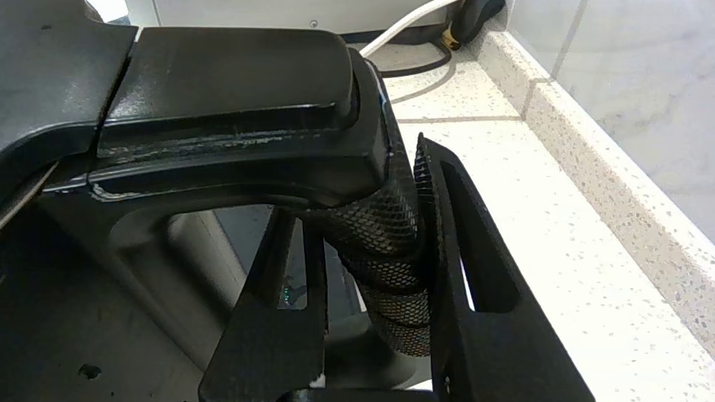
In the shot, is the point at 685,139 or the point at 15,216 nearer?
the point at 15,216

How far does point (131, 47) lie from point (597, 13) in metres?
0.373

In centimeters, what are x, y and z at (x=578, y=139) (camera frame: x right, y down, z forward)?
(17.8, -5.0, 39.2)

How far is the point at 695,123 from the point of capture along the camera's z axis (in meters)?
0.300

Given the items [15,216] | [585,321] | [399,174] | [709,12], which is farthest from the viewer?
[585,321]

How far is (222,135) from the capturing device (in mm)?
79

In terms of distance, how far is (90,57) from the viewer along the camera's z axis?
85 mm

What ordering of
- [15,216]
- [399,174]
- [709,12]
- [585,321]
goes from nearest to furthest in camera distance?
1. [15,216]
2. [399,174]
3. [709,12]
4. [585,321]

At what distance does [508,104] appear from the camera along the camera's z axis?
18.84 inches

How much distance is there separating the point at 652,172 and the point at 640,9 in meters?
0.112

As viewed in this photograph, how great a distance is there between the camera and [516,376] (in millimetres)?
71

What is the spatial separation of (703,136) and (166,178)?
0.330m

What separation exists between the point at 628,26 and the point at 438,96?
18.8 cm

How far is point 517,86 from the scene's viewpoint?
0.466 meters

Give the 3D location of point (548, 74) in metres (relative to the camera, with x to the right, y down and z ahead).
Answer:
(0.173, -0.115, 0.437)

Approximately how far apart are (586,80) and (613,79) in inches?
1.20

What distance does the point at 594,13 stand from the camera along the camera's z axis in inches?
14.35

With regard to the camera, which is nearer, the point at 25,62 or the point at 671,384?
the point at 25,62

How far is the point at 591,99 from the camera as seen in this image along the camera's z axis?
15.26 inches

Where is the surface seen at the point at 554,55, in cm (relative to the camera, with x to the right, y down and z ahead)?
(17.4, -12.9, 42.5)

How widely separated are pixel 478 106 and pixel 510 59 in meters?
0.054

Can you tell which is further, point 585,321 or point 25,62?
point 585,321

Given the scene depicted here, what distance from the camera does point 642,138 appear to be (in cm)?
34.4
